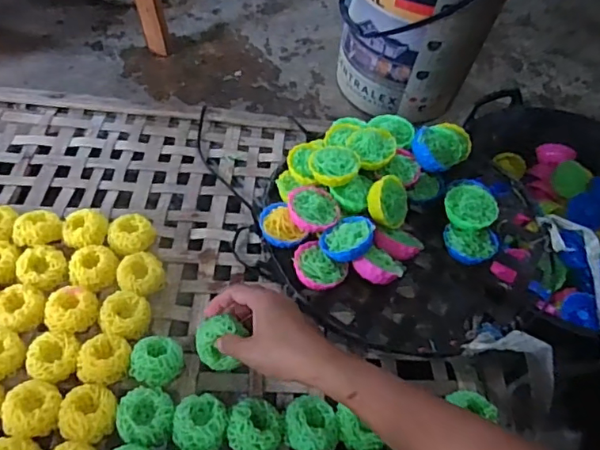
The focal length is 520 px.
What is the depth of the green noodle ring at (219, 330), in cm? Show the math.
Endpoints: (222, 314), (222, 372)
Real size ~ 5.7 cm
Size in pixels = 372 - 314 = 58 px
Depth = focal length * real size / size in pixels = 520 * 5.7 / 58 = 51.1 cm
